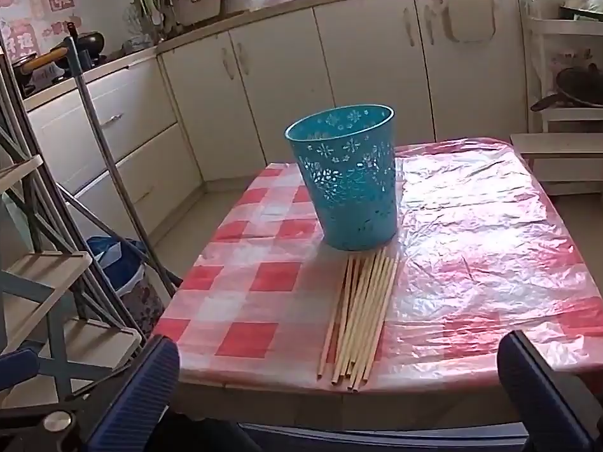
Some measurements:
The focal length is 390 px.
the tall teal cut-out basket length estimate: 19.4 centimetres.
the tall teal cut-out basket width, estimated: 11.1 centimetres.
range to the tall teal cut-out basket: 43.0 centimetres.
